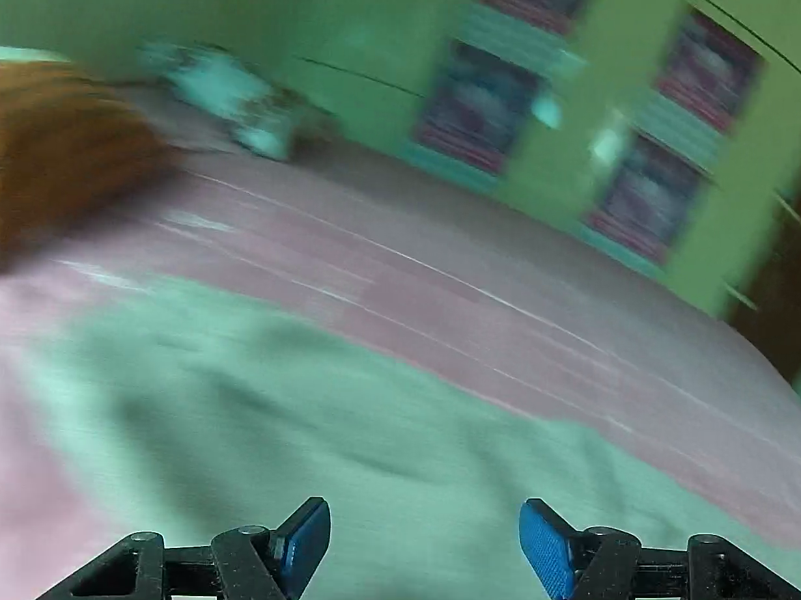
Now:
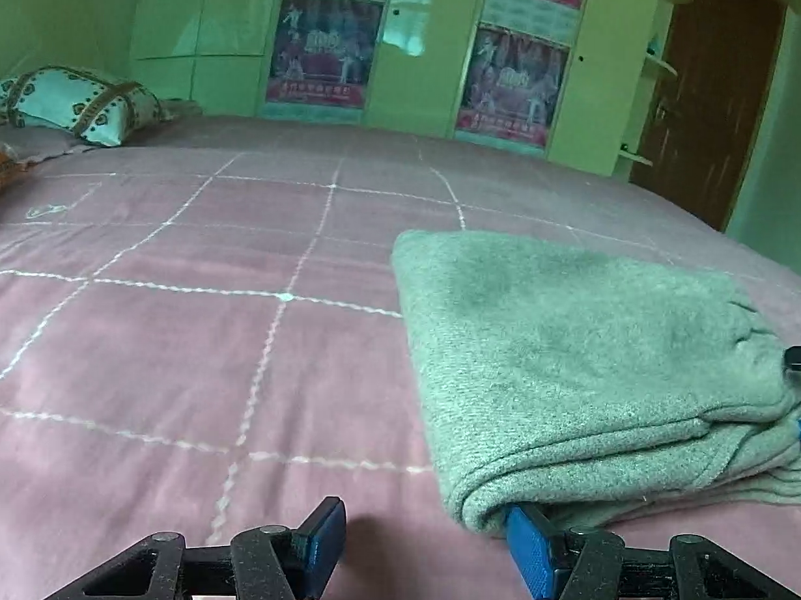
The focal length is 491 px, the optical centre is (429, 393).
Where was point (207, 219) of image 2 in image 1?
[374, 301]
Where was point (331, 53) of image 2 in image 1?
[483, 112]
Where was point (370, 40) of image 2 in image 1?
[522, 110]
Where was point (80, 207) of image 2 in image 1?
[232, 229]
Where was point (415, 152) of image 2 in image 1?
[555, 255]
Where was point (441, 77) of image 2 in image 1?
[581, 168]
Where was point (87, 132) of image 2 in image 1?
[240, 131]
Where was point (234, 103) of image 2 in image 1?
[376, 132]
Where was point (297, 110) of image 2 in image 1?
[435, 160]
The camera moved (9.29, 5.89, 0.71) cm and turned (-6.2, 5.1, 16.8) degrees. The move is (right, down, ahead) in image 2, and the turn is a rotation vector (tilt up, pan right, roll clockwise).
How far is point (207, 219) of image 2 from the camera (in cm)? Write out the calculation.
Match in image 1: (374, 301)
Lens distortion: too large to triangulate
Depth ≈ 40.2 cm
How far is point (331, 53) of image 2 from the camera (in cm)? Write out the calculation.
Match in image 1: (483, 112)
Lens distortion: too large to triangulate
Depth ≈ 146.3 cm
